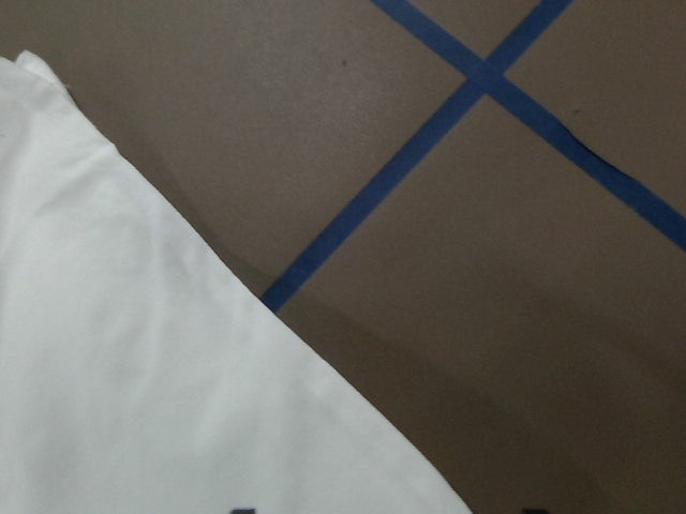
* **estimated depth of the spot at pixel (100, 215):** 233 mm
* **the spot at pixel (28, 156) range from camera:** 243 mm
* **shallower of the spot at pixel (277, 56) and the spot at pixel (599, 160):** the spot at pixel (599, 160)
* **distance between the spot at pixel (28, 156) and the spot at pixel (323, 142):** 148 mm
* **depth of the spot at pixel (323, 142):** 220 mm
